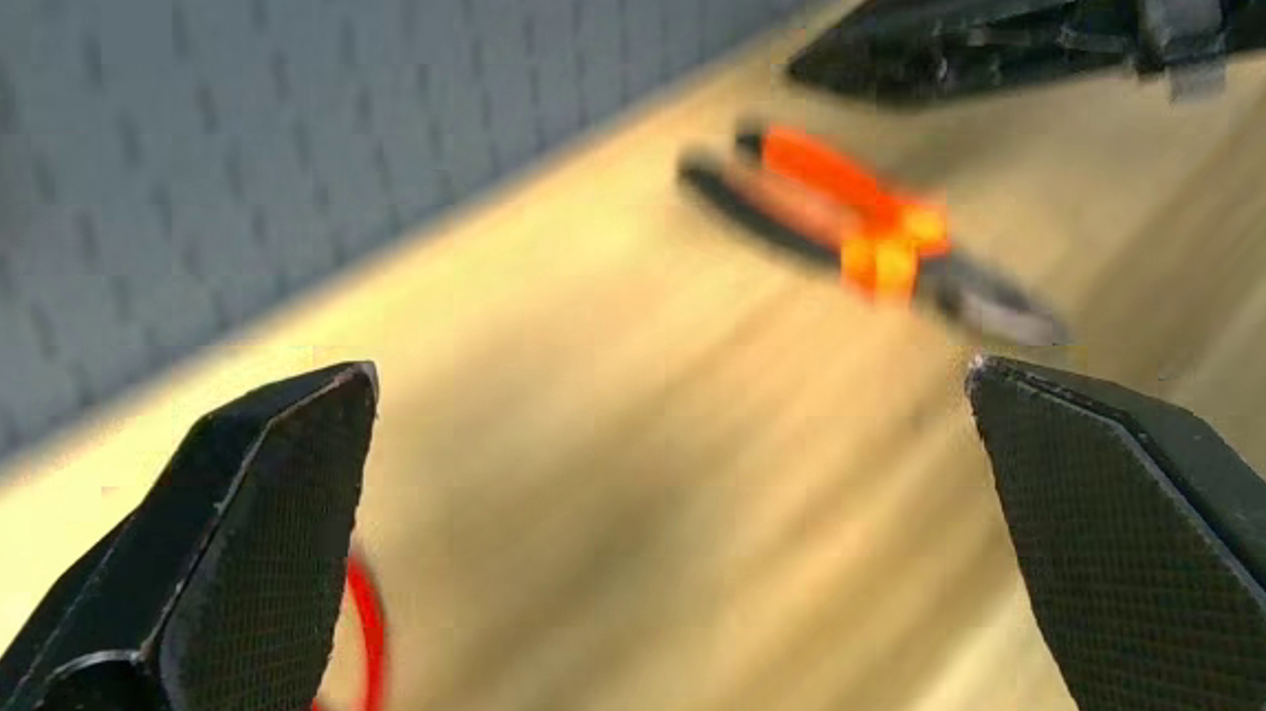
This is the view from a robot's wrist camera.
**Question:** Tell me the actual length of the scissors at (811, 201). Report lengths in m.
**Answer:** 0.149m or so.

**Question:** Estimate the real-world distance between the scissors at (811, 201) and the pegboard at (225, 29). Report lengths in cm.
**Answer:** Roughly 22.4cm in a straight line.

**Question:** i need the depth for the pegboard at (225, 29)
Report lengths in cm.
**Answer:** That's 26.4cm.

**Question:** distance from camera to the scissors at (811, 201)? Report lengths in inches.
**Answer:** 13.9in from the camera.

